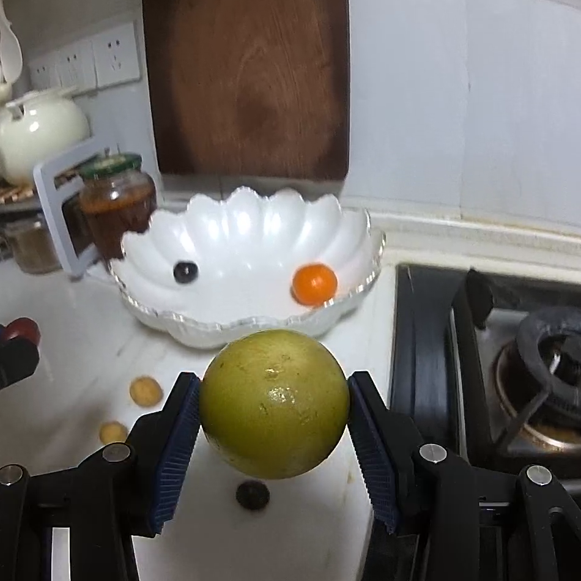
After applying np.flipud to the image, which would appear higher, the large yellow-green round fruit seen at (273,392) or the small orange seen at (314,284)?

the large yellow-green round fruit

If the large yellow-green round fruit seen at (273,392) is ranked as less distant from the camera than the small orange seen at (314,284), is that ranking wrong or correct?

correct

